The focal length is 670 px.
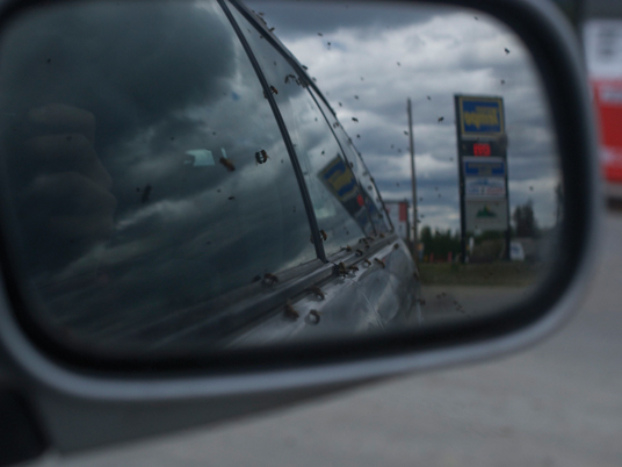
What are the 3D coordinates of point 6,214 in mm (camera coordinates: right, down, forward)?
(-490, -31, 1088)

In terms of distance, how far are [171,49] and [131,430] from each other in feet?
2.66

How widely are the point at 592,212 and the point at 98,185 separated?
1049 millimetres

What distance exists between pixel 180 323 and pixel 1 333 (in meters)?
0.33

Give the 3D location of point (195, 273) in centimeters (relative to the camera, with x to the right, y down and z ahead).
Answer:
(-24, 8, 142)

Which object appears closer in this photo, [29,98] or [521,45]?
[29,98]

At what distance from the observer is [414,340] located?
1504mm

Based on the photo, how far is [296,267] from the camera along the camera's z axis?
5.45 feet

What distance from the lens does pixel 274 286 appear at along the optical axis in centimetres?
157

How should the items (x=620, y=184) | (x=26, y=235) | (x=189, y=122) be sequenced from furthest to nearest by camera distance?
(x=620, y=184) → (x=189, y=122) → (x=26, y=235)

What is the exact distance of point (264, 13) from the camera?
1.51 m

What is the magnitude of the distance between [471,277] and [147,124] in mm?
788

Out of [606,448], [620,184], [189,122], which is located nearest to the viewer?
[189,122]

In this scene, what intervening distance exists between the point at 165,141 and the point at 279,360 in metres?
0.52

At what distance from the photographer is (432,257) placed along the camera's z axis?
4.94ft

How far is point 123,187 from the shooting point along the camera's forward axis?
1336 millimetres

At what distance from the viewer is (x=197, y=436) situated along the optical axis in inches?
162

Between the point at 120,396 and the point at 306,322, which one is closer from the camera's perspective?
the point at 120,396

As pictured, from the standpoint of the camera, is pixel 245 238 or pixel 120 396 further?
pixel 245 238

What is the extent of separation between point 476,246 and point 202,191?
2.07 ft

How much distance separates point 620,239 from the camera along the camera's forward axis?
1293 cm

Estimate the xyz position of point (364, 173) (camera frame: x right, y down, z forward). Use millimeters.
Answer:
(125, -139, 1559)

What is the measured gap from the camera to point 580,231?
60.3 inches
